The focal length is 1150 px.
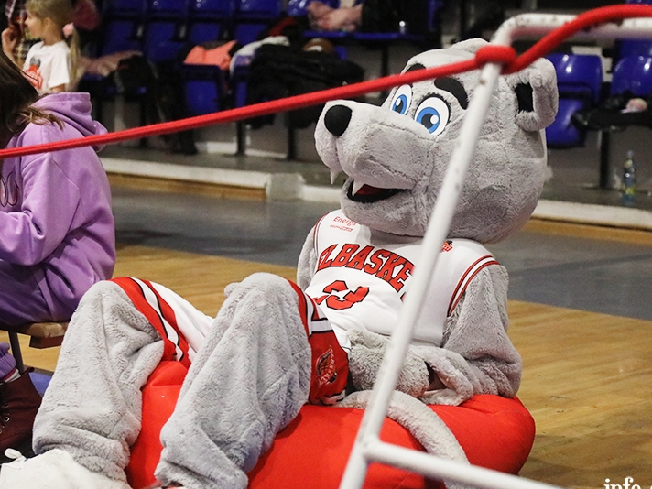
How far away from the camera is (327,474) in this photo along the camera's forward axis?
1.96 meters

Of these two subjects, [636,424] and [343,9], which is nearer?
[636,424]

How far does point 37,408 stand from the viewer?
2.53 meters

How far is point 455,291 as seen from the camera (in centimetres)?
218

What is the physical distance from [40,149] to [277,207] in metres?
5.05

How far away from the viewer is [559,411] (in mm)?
2850

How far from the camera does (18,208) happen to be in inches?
100

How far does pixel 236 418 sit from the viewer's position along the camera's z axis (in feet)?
6.08

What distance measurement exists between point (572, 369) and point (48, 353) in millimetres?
1526

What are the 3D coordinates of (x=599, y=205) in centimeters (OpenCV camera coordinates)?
(142, -20, 599)

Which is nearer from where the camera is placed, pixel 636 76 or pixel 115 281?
pixel 115 281

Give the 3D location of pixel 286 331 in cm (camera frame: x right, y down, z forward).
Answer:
(-7, 15, 193)

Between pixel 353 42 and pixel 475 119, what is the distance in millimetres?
6565

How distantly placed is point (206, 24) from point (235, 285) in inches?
282

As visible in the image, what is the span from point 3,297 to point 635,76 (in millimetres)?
4618

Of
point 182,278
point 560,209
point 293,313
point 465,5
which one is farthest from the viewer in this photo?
point 465,5

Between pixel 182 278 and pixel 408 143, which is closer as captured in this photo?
pixel 408 143

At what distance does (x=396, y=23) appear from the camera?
747 centimetres

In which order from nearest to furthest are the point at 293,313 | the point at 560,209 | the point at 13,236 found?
the point at 293,313
the point at 13,236
the point at 560,209

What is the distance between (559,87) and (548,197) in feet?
2.01

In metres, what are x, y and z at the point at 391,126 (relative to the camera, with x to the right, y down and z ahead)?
(0.12, -0.22, 2.18)

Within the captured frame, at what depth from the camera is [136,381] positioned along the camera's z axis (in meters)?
2.08

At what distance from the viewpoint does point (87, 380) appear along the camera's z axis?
2.01 metres
